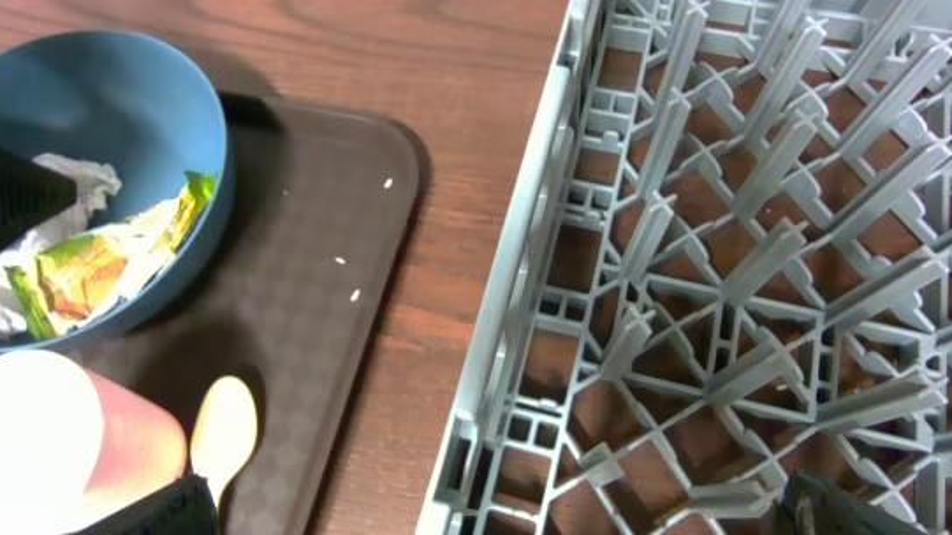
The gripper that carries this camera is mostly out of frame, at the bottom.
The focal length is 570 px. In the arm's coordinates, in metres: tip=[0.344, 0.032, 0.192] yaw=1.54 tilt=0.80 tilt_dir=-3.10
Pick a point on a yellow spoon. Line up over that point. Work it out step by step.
Yellow spoon: pixel (222, 442)
Going straight down, the gripper lands at: (514, 531)
Offset right in the picture ≈ -0.149 m
Offset up in the picture ≈ 0.041 m
Picture right, in the arm's axes = (cos(yaw), sin(yaw)) = (cos(1.54), sin(1.54)) = (0.031, 1.000)
Picture up, in the arm's axes = (-sin(yaw), cos(yaw)) = (-1.000, 0.031)
Move = offset right * picture right + offset up * picture up = -0.149 * (0.031, 1.000) + 0.041 * (-1.000, 0.031) = (-0.046, -0.148) m
Target = tip + move = (0.344, 0.032) + (-0.046, -0.148) = (0.298, -0.116) m
Length of the move = sqrt((-0.046)^2 + (-0.148)^2) = 0.155 m
Lined up already (within 0.02 m)? 0.155 >= 0.02, so no
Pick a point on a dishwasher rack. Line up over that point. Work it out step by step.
Dishwasher rack: pixel (766, 310)
Going straight down, the gripper lands at: (514, 531)
Offset right in the picture ≈ 0.133 m
Offset up in the picture ≈ 0.108 m
Picture right, in the arm's axes = (cos(yaw), sin(yaw)) = (cos(1.54), sin(1.54)) = (0.031, 1.000)
Picture up, in the arm's axes = (-sin(yaw), cos(yaw)) = (-1.000, 0.031)
Move = offset right * picture right + offset up * picture up = 0.133 * (0.031, 1.000) + 0.108 * (-1.000, 0.031) = (-0.104, 0.136) m
Target = tip + move = (0.344, 0.032) + (-0.104, 0.136) = (0.240, 0.168) m
Length of the move = sqrt((-0.104)^2 + 0.136^2) = 0.171 m
Lined up already (within 0.02 m)? 0.171 >= 0.02, so no
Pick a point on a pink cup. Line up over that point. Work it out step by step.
Pink cup: pixel (55, 447)
Going straight down, the gripper lands at: (514, 531)
Offset right in the picture ≈ -0.176 m
Offset up in the picture ≈ 0.029 m
Picture right, in the arm's axes = (cos(yaw), sin(yaw)) = (cos(1.54), sin(1.54)) = (0.031, 1.000)
Picture up, in the arm's axes = (-sin(yaw), cos(yaw)) = (-1.000, 0.031)
Move = offset right * picture right + offset up * picture up = -0.176 * (0.031, 1.000) + 0.029 * (-1.000, 0.031) = (-0.034, -0.175) m
Target = tip + move = (0.344, 0.032) + (-0.034, -0.175) = (0.310, -0.143) m
Length of the move = sqrt((-0.034)^2 + (-0.175)^2) = 0.178 m
Lined up already (within 0.02 m)? 0.178 >= 0.02, so no
